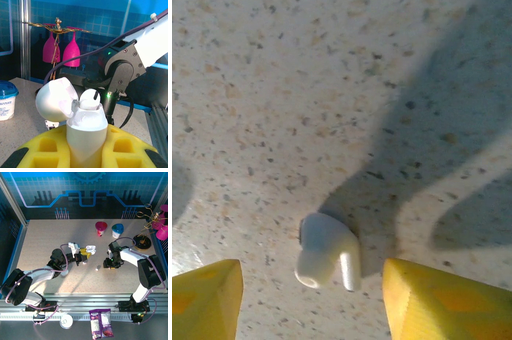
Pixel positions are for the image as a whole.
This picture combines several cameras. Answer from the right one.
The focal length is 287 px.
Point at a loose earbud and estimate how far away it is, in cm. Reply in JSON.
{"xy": [324, 254], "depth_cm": 9.0}
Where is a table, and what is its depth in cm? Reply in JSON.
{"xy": [293, 76], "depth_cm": 8.3}
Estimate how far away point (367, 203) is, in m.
0.091
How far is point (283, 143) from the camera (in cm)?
9.2
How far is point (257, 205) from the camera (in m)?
0.103
